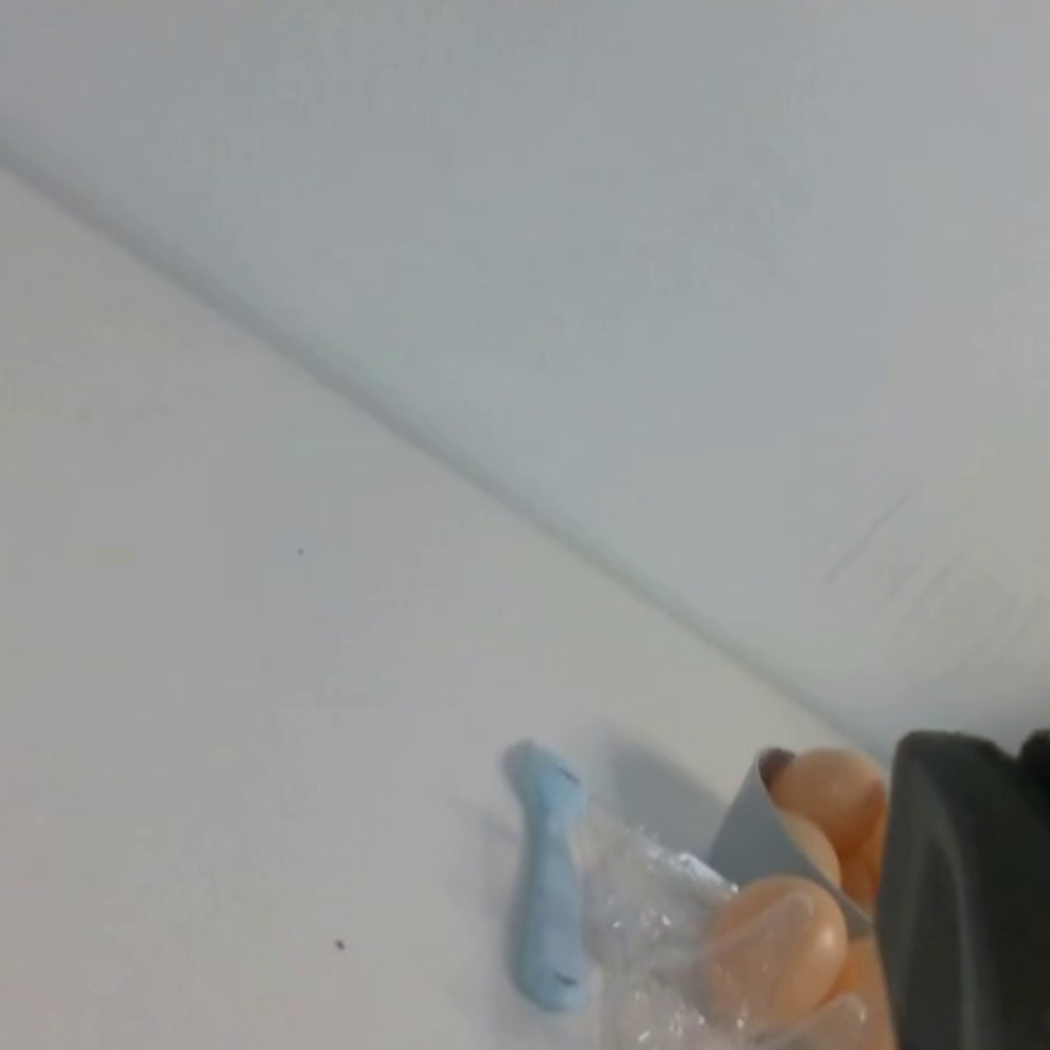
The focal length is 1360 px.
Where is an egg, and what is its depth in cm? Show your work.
Pixel: (775, 961)
Opposite edges: (775, 878), (775, 1026)
Apparent size = 1026 - 878 = 148 px
Real size ≈ 5.2 cm
Distance from the camera = focal length * real size / apparent size = 1360 * 5.2 / 148 = 47.8 cm
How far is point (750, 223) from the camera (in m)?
0.724
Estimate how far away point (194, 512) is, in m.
0.545
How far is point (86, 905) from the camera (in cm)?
34.3
